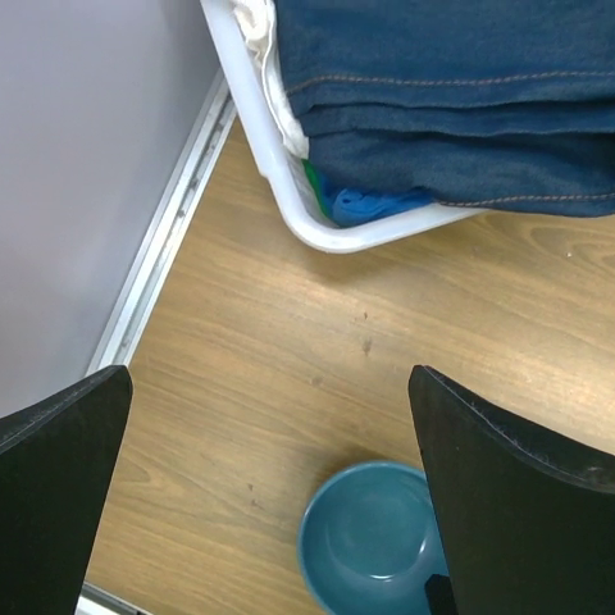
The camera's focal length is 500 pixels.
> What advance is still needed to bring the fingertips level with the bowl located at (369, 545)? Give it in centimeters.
~2.6 cm
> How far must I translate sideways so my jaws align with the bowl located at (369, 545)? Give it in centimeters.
6.7 cm right
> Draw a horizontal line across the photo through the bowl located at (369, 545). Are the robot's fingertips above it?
yes
